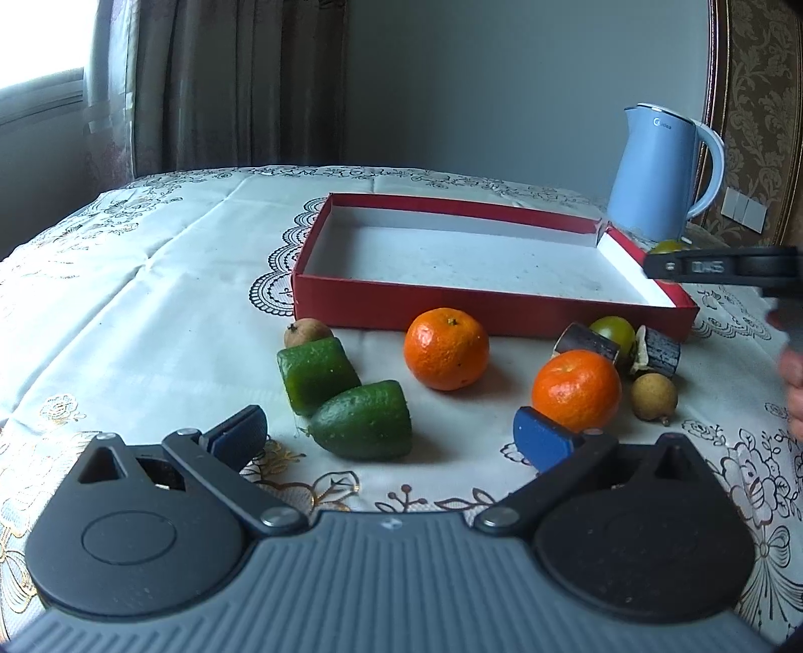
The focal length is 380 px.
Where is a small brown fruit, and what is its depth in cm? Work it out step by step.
Pixel: (307, 329)
Endpoints: (283, 336), (325, 325)
Apparent span = sqrt((325 - 283)^2 + (336 - 325)^2) = 43 px
Physical span: about 2.3 cm
Depth = focal length * physical span / apparent span = 380 * 2.3 / 43 = 20.3 cm
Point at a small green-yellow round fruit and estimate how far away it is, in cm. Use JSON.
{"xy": [612, 327], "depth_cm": 20.5}
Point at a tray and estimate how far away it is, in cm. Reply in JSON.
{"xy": [377, 261], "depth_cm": 30.8}
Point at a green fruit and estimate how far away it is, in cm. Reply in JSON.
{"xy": [366, 422], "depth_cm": 13.8}
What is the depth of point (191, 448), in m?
0.082
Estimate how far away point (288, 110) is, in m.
1.073
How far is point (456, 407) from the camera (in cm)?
18.2
